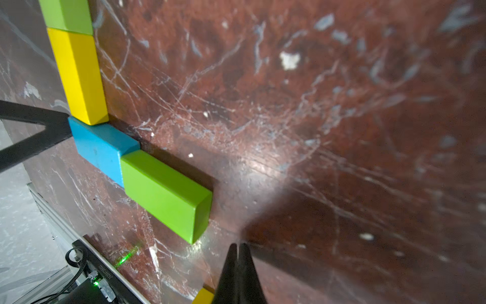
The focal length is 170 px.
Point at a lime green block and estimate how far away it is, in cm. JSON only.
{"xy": [176, 200], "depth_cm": 9.0}
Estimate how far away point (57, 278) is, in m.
0.496
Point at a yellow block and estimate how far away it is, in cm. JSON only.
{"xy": [73, 45], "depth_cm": 9.4}
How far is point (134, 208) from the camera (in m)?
0.154
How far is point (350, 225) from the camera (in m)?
0.065
